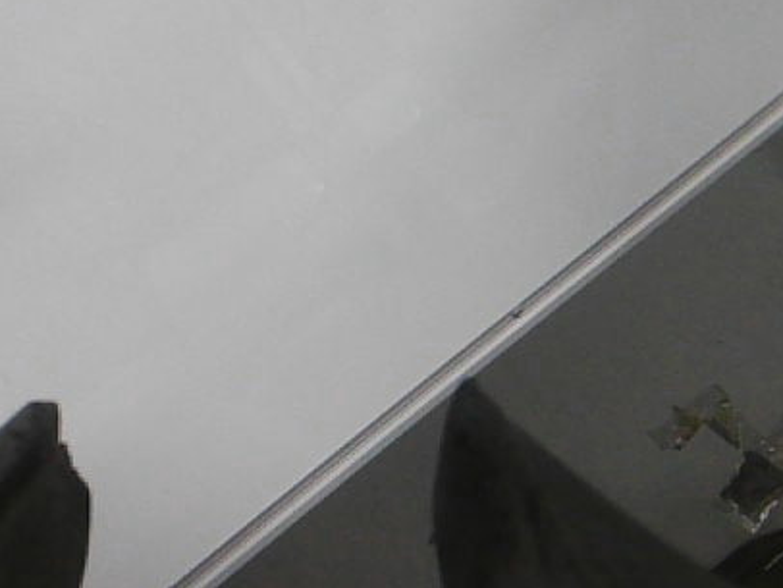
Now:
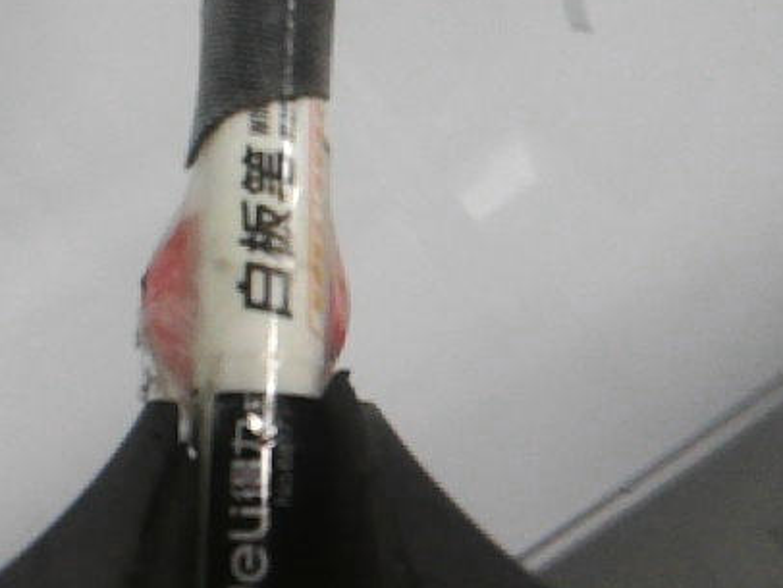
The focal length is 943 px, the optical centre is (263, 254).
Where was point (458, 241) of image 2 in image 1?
[343, 38]
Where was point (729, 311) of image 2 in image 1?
[602, 122]
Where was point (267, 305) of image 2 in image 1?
moved
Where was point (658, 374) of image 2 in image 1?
[541, 190]
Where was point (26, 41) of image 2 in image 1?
out of view
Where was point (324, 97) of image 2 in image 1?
moved
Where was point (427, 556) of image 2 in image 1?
on the gripper
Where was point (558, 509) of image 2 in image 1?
[457, 336]
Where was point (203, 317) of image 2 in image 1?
moved
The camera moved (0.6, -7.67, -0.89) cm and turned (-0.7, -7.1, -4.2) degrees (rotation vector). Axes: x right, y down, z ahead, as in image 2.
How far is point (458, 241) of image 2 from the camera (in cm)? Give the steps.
In image 1: (343, 38)
Lens distortion: small
With the camera's turn undone = (343, 38) rotated by (0.7, 7.1, 4.2) degrees = (479, 32)
Disparity in y = 32 - 241 = -209 px
Pixels from centre = 32 - 254 = -222 px
Depth = (focal length · move down - pixels from centre · move ahead) / disparity = (943 · (-7.67) - (-222) · (-0.89)) / (-209) = (-7232.81 - 197.58) / (-209) = -7430.39 / (-209) = 35.6 cm
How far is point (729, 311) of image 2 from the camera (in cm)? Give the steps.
In image 1: (602, 122)
Lens distortion: small
With the camera's turn undone = (602, 122) rotated by (0.7, 7.1, 4.2) degrees = (751, 134)
Disparity in y = 134 - 311 = -177 px
Pixels from centre = 134 - 254 = -120 px
Depth = (focal length · move down - pixels from centre · move ahead) / disparity = (943 · (-7.67) - (-120) · (-0.89)) / (-177) = (-7232.81 - 106.8) / (-177) = -7339.61 / (-177) = 41.5 cm
